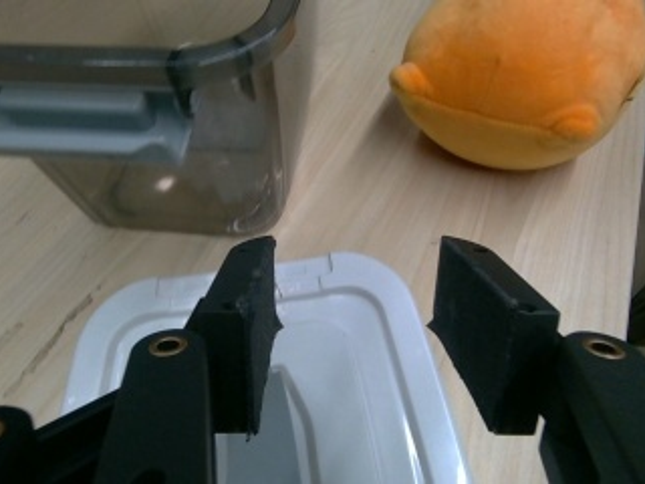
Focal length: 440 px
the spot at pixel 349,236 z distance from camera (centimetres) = 25.7
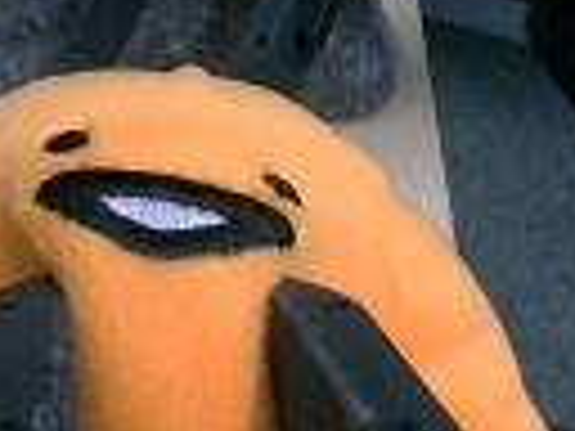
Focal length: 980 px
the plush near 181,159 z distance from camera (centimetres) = 12.4
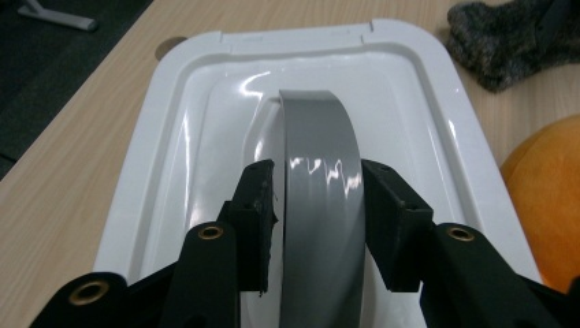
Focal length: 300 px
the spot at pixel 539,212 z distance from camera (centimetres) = 17.6
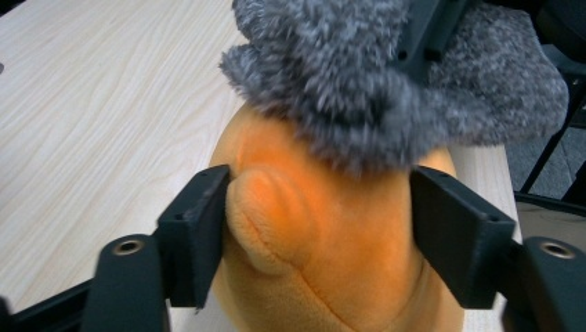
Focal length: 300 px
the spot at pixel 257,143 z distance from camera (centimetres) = 9.0
